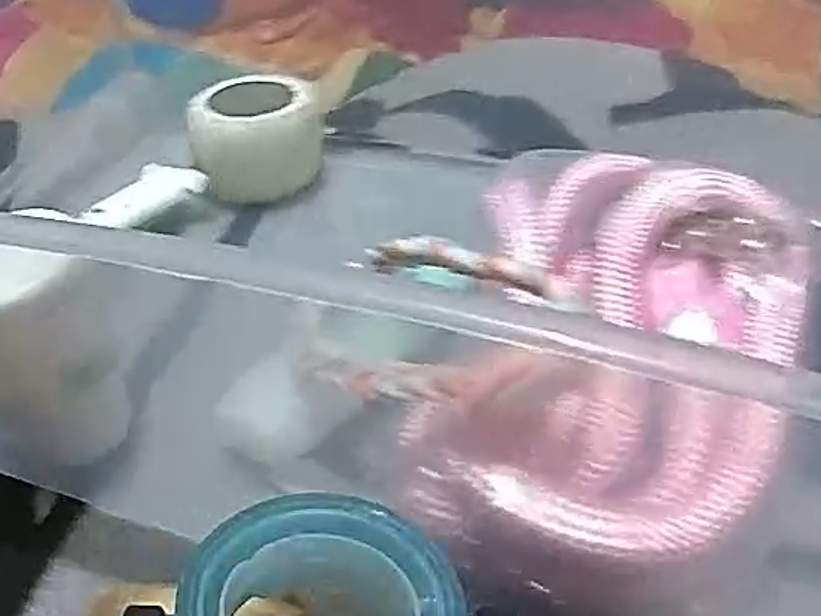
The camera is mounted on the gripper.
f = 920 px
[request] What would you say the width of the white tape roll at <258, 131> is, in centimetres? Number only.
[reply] 3.7
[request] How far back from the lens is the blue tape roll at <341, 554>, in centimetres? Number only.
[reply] 12.6
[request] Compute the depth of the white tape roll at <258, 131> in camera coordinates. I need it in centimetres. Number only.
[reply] 23.9
